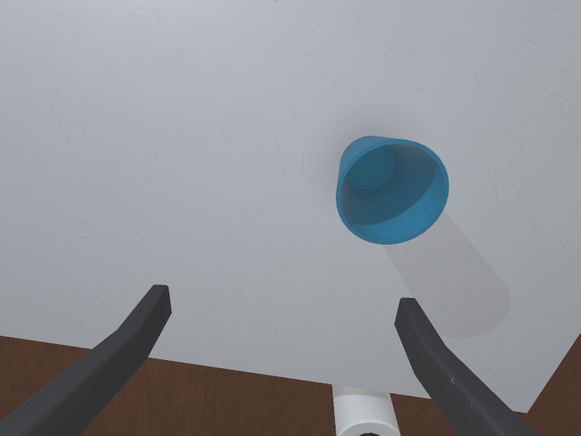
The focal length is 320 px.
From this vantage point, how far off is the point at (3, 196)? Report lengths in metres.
~0.342 m.
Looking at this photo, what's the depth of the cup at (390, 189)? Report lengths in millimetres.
~298 mm.
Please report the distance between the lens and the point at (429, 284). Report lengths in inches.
~14.2 in.
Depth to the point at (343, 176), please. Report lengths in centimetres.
~22.0 cm.
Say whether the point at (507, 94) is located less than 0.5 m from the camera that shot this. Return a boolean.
True
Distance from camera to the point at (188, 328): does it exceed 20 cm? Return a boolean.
True
